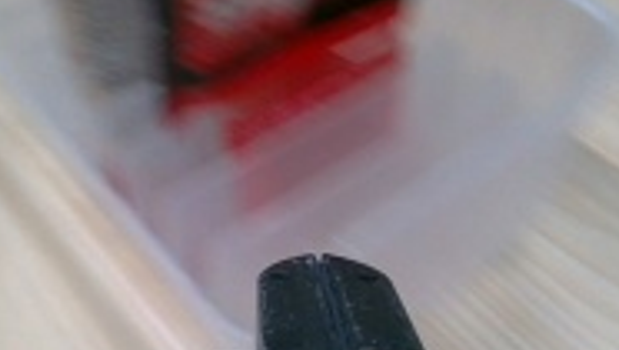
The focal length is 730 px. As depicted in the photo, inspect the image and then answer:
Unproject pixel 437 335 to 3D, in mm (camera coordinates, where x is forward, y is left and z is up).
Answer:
(259, -45, -57)

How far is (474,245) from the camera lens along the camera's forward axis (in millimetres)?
250

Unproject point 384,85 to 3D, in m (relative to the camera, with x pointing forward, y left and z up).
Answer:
(0.260, -0.025, 0.030)

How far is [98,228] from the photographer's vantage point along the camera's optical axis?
11.54 inches

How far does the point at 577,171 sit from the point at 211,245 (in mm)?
164

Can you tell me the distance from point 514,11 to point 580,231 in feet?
0.305

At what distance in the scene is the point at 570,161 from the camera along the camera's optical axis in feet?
1.045

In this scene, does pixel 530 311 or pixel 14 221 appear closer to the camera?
pixel 530 311

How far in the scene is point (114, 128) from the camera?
9.86 inches

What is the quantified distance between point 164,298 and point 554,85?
156mm

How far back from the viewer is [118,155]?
0.249 meters

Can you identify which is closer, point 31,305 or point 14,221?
point 31,305

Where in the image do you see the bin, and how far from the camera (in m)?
(540, 75), 0.256 m

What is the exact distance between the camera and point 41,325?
261 mm

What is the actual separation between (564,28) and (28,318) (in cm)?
21.2

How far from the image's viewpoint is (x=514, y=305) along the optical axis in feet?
0.880

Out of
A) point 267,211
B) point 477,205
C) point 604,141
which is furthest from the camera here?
point 604,141

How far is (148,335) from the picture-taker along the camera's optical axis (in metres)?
0.258
